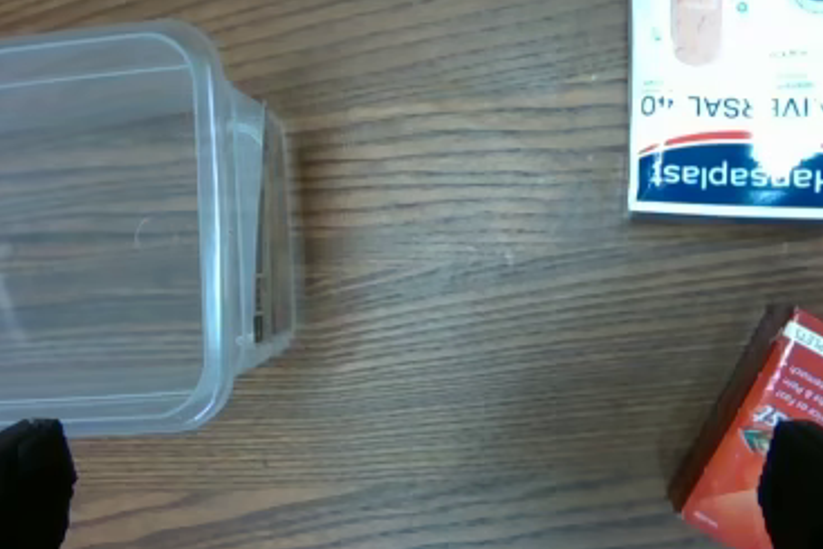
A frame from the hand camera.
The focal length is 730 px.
[INFO] the red box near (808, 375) axial distance ahead of gripper (millimeters): 133
[INFO] the red box left-right relation to gripper: right
